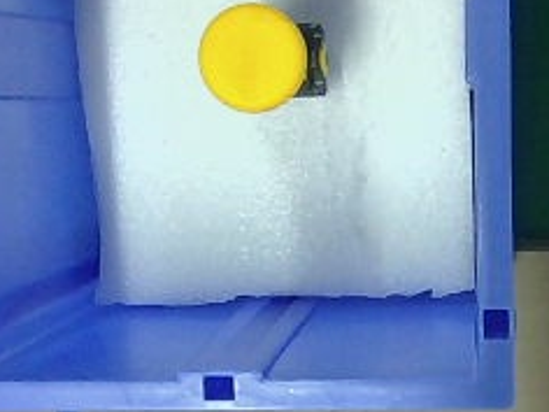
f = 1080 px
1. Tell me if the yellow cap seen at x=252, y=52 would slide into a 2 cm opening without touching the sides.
No.
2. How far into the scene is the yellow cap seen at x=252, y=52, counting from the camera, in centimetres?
Maybe 37.9 cm.
